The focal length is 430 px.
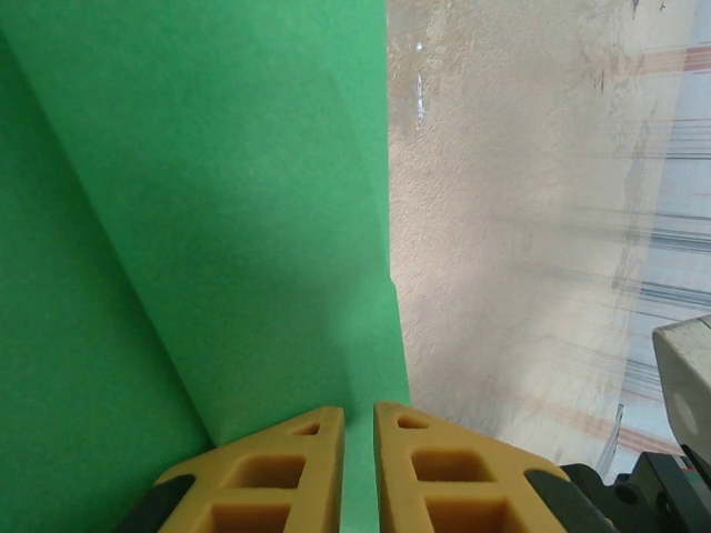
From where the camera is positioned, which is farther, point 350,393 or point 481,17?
point 481,17

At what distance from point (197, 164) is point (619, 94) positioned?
29.4 centimetres

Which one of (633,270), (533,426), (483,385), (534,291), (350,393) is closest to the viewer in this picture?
(350,393)

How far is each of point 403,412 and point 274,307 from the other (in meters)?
0.033

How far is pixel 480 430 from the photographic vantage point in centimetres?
17.8

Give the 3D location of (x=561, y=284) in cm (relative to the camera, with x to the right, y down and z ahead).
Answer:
(11.6, 1.2, 23.7)

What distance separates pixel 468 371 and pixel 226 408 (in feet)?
0.351

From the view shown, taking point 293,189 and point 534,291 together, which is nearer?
point 293,189

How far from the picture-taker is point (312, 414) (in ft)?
0.277

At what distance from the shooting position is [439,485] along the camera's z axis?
60 mm

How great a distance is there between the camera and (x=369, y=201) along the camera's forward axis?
0.299 ft

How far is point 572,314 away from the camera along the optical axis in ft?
0.892

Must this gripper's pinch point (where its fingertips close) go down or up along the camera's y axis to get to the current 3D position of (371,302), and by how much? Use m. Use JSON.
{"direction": "up", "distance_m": 0.026}

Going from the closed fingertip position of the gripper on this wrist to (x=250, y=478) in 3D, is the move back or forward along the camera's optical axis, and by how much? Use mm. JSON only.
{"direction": "back", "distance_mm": 21}

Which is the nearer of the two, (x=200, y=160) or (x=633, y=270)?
(x=200, y=160)

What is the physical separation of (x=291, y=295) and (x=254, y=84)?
0.036 m

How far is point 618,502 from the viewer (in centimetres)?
13.0

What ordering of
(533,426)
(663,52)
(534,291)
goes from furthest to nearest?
(663,52) > (533,426) > (534,291)

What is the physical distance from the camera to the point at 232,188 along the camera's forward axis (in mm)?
66

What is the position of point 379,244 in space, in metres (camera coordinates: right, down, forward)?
(0.006, -0.004, 0.096)

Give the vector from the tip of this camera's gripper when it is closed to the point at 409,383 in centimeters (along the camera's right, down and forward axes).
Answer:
(1.6, 0.0, 3.1)

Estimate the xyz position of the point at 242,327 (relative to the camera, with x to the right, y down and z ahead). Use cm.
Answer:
(-1.8, 1.0, 7.1)

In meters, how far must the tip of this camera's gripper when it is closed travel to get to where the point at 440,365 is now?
0.052

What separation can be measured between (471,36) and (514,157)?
0.052 metres

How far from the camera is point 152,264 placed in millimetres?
59

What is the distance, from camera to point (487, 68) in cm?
12.8

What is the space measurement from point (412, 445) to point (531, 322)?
0.155m
